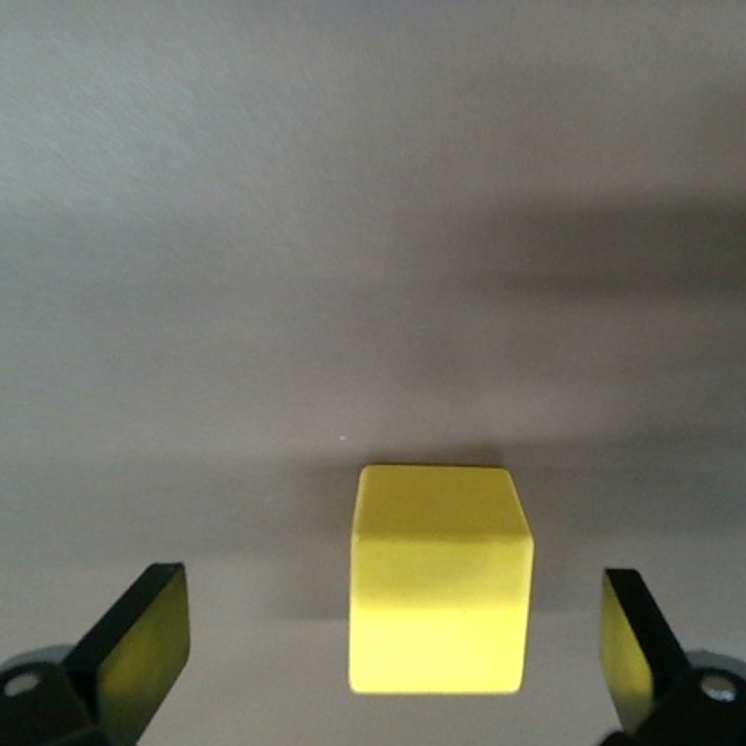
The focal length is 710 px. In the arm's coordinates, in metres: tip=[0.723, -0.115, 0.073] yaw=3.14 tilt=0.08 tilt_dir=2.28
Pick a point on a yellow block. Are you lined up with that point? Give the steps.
Yellow block: pixel (440, 553)
Going straight down, the gripper lands at: (401, 522)
Offset right in the picture ~ 0.011 m
Offset up in the picture ~ -0.006 m
Picture right, in the arm's axes = (cos(yaw), sin(yaw)) = (cos(3.14), sin(3.14)) = (-1.000, 0.002)
Picture up, in the arm's axes = (-sin(yaw), cos(yaw)) = (-0.002, -1.000)
Move = offset right * picture right + offset up * picture up = 0.011 * (-1.000, 0.002) + (-0.006) * (-0.002, -1.000) = (-0.011, 0.006) m
Goal = tip + move = (0.723, -0.115) + (-0.011, 0.006) = (0.712, -0.109) m
Distance to move = sqrt((-0.011)**2 + 0.006**2) = 0.013 m
Lined up (within 0.02 m)? 0.013 < 0.02, so yes
